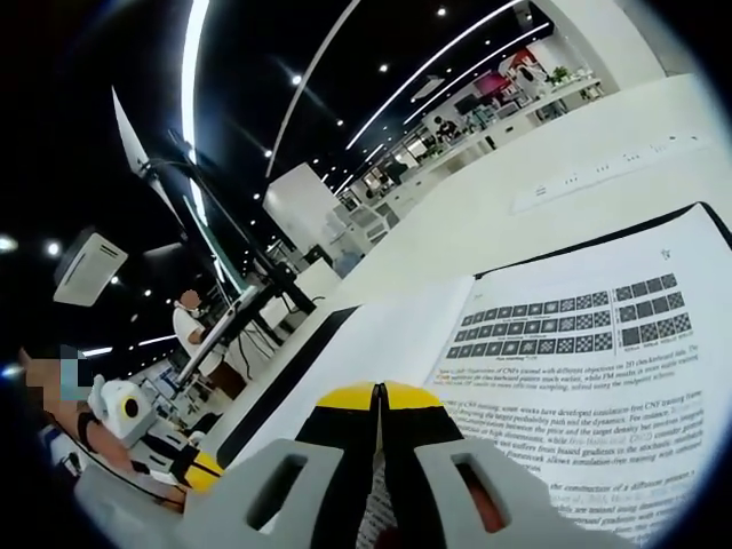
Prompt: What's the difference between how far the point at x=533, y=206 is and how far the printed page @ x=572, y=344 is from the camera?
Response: 13.4 cm

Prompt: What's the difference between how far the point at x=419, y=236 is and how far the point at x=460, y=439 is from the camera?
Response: 37.7 cm

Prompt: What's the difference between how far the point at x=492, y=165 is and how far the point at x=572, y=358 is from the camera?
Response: 44.4 cm

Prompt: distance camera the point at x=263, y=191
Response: 444.1 cm

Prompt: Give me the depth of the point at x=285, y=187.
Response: 423.3 cm

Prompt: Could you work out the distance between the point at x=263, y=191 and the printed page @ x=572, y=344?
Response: 533.5 cm

